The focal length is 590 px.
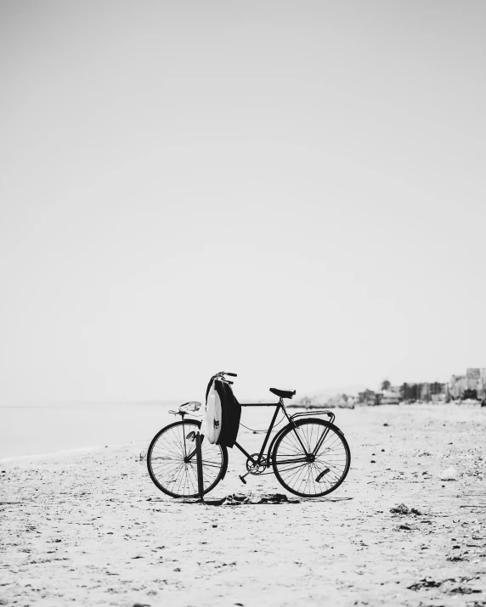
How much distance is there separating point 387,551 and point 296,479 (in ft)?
10.3

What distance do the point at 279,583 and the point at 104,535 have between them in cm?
228

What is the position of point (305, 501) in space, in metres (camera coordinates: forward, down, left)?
(7.64, 2.58, -0.81)

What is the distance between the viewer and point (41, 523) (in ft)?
21.0

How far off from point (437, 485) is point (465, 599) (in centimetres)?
516

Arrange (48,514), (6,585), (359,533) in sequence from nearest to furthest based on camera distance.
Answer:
(6,585), (359,533), (48,514)

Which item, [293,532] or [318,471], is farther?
[318,471]

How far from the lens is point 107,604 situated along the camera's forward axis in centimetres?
374

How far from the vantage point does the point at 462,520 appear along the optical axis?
6148 millimetres

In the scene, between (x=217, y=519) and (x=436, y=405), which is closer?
(x=217, y=519)

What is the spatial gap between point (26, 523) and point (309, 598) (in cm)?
386

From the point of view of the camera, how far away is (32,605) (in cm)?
373

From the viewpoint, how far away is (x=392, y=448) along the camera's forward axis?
48.0ft

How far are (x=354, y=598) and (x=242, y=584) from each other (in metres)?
0.79

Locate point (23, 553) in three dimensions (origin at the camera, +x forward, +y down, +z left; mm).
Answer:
(5062, 2164, 1896)

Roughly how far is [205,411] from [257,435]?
507 inches

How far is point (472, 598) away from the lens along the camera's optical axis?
3.76 meters

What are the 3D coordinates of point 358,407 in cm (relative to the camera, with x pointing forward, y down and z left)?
(7456, 1329, -1464)

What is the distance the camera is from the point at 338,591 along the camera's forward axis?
3.94 metres

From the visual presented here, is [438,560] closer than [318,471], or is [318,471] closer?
[438,560]

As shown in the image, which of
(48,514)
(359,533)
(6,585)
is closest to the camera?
(6,585)

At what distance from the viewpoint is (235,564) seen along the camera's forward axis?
15.1ft

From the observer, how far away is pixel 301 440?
7777 millimetres
